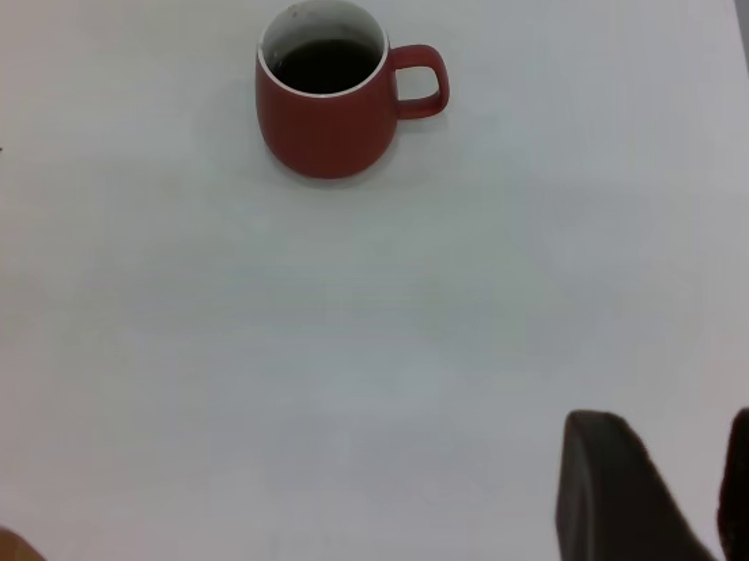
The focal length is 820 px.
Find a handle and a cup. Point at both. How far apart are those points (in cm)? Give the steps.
Handle: pixel (413, 55), depth ≈ 52.4 cm
Cup: pixel (332, 133), depth ≈ 51.4 cm
Difference across the image ≈ 7.3 cm
Depth difference = 52.4 - 51.4 = 1.0 cm
Total distance = √(difference across the image² + depth difference²) = √(7.3² + 1.0²) = 7.4 cm
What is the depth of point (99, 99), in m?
0.604
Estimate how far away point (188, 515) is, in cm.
47.0
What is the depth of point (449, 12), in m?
0.647
